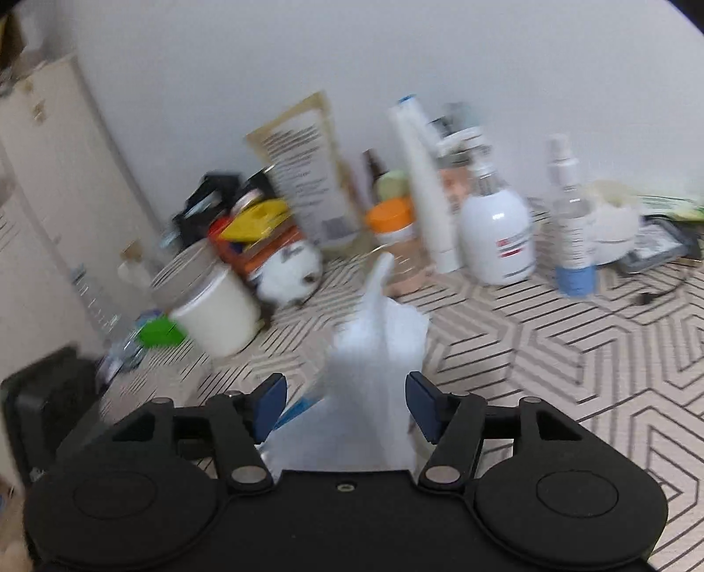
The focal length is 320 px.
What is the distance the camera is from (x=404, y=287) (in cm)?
33.6

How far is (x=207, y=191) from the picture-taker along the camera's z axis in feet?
2.06

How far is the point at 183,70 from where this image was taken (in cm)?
53.1

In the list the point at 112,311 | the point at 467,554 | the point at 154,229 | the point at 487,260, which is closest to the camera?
the point at 467,554

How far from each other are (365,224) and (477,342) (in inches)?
8.93

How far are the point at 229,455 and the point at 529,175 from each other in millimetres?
447

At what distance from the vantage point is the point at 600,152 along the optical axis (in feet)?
0.89

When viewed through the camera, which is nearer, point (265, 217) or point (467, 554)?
point (467, 554)

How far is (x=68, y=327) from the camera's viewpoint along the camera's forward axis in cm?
76.0

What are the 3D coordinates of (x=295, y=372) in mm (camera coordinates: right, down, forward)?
(-49, 64, 322)

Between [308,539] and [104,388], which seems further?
[104,388]

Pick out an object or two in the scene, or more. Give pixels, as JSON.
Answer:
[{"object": "white wipe", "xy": [374, 374]}]

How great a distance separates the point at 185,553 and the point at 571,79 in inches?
17.93

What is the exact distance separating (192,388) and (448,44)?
0.54 meters

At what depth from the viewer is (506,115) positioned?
32.0 centimetres

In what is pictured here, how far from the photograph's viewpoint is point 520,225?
246 mm

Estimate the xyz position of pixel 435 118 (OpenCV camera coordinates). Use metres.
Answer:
(0.121, -0.253, 0.374)

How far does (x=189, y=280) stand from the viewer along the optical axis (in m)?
0.33
